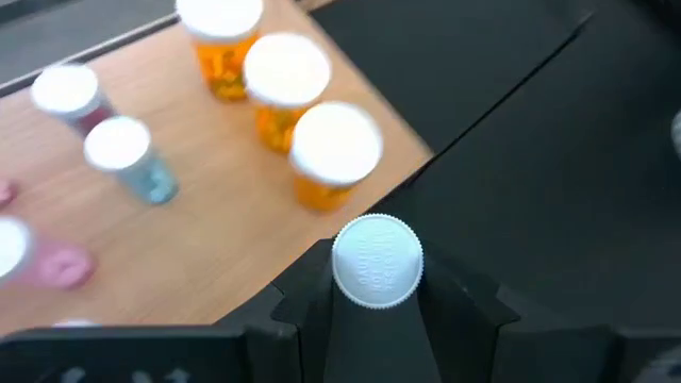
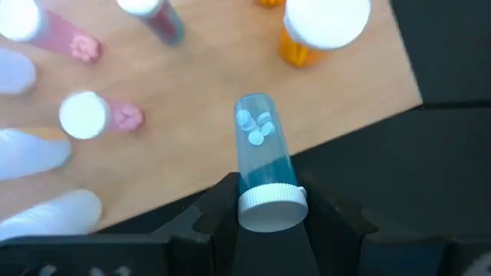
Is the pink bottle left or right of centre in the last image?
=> left
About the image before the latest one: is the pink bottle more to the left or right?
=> left
